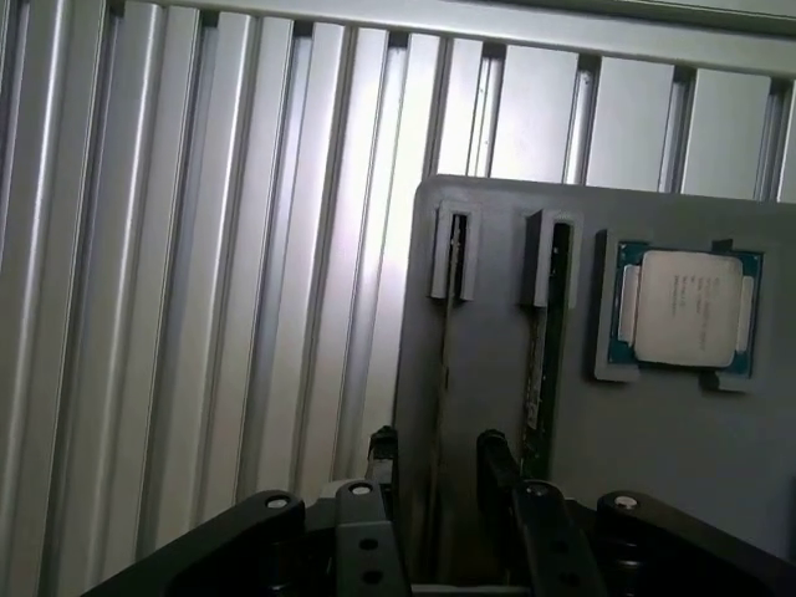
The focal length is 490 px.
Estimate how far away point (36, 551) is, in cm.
20.5
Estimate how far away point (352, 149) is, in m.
0.204
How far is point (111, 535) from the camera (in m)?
0.205
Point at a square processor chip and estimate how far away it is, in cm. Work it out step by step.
Position in the image: (684, 304)
Edge pixels: (614, 301), (753, 314)
Span in pixels = √((753 − 614)² + (314 − 301)²) = 140 px
Physical span ≈ 5.2 cm
Depth = focal length × physical span ÷ span in pixels = 490 × 5.2 ÷ 140 = 18.2 cm
